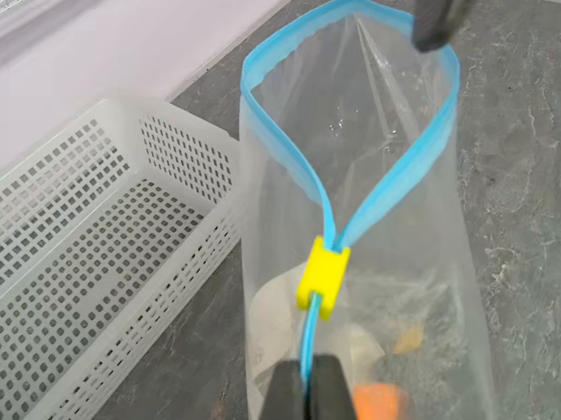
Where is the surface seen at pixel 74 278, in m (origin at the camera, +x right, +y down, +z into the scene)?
(-0.227, 0.066, 0.535)

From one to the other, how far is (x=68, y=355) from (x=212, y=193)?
0.203 m

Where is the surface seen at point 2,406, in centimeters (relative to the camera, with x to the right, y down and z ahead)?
(-25.7, 16.5, 47.0)

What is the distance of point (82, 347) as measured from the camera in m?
0.485

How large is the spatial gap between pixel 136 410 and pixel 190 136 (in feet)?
0.806

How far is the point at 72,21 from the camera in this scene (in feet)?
1.899

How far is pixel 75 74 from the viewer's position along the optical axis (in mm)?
612

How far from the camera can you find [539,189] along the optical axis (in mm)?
469

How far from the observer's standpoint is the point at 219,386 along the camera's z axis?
439 millimetres

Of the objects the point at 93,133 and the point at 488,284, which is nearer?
the point at 488,284

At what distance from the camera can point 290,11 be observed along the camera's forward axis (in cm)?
78.1

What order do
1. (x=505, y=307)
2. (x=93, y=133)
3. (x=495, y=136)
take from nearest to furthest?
(x=505, y=307) → (x=495, y=136) → (x=93, y=133)

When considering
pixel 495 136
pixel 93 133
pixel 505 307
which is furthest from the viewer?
pixel 93 133

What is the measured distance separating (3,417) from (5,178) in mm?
217

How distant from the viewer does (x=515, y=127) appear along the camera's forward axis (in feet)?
1.715

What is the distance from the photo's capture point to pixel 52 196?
55.0 cm

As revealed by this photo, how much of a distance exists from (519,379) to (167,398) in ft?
0.983

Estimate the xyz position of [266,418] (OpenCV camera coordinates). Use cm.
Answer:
(-0.2, 3.1, 8.2)

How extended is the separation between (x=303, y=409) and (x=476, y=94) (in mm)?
567

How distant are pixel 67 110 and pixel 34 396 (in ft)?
1.096

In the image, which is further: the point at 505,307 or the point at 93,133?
the point at 93,133

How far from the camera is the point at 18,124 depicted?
588mm

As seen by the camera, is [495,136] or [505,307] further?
[495,136]
